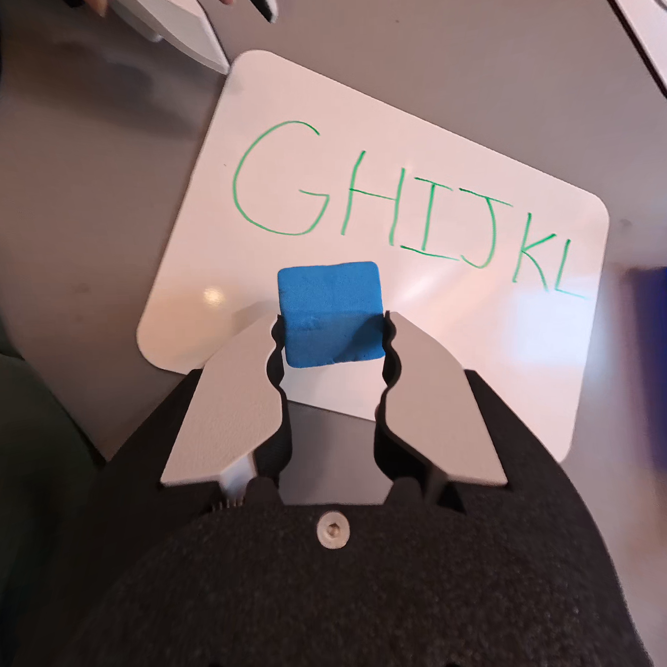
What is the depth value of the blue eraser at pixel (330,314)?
13.4 cm.
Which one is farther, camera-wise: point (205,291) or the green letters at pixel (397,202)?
The green letters at pixel (397,202).
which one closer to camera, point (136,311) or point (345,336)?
Point (345,336).
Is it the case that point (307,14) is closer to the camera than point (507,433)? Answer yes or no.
No.
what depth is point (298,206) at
19.5 cm.
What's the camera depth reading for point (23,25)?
17.4 cm.
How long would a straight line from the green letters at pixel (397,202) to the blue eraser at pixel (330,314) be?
12.5 cm.
